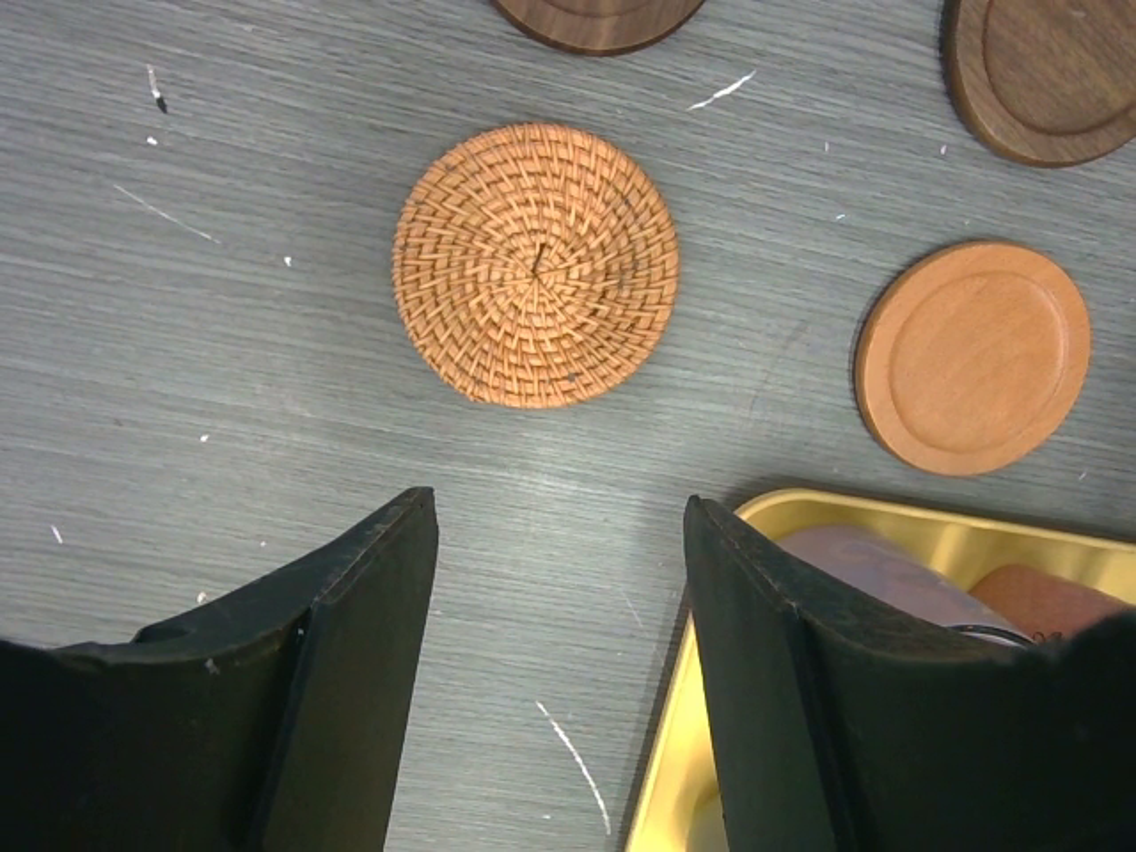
The wicker coaster at pixel (538, 244) is roughly 0.10 m across.
The larger orange-brown wooden coaster at pixel (971, 359) is roughly 0.09 m across.
The 3D distance between the wicker coaster at pixel (538, 244) and the larger orange-brown wooden coaster at pixel (971, 359) comes to 0.17 m.
The camera depth at the larger orange-brown wooden coaster at pixel (971, 359) is 0.26 m.
The distance between the lens and the wicker coaster at pixel (538, 244) is 0.24 m.
